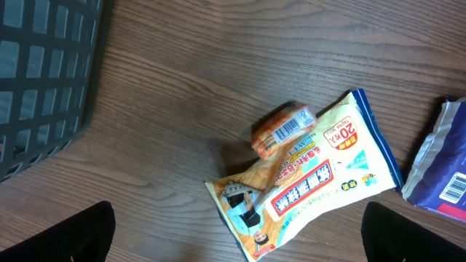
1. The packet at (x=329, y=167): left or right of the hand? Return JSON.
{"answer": "right"}
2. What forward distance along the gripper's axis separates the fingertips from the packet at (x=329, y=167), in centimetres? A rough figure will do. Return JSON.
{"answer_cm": 16}
